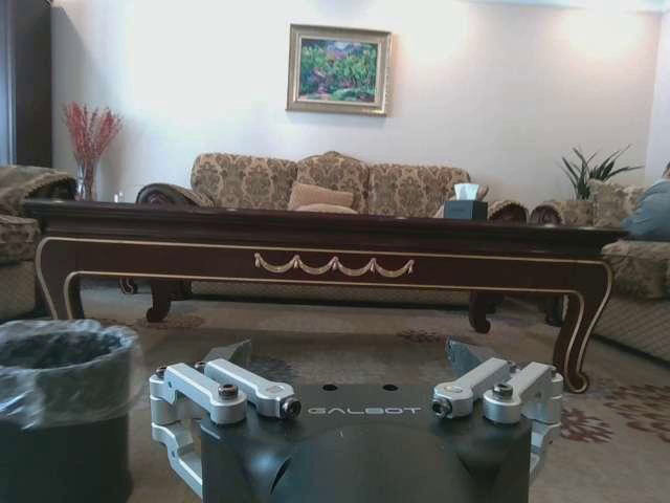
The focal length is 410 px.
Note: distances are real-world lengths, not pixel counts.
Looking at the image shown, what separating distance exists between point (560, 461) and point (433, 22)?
327.1cm

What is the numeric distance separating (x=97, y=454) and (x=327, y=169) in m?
2.55

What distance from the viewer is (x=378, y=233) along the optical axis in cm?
116.2

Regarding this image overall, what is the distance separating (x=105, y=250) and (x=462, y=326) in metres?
1.62

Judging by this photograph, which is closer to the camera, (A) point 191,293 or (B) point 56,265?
(B) point 56,265

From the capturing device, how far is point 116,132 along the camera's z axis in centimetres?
312.2

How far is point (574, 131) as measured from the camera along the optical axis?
3291mm

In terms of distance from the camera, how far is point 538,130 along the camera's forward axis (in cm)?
328.1

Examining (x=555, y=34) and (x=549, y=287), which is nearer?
(x=549, y=287)

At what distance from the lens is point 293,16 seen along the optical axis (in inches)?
124.08

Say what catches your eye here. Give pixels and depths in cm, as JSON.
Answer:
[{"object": "bin", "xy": [58, 398], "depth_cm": 56.3}]

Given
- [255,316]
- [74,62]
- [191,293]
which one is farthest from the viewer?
[74,62]

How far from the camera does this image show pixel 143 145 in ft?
10.40

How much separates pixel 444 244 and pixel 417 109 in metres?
2.37

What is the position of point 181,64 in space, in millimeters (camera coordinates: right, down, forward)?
(-1145, -1465, 3142)

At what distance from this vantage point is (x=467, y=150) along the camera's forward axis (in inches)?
128.85

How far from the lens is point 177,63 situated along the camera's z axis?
3139 millimetres

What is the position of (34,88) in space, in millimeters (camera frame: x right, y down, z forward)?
(-2110, -1182, 2896)
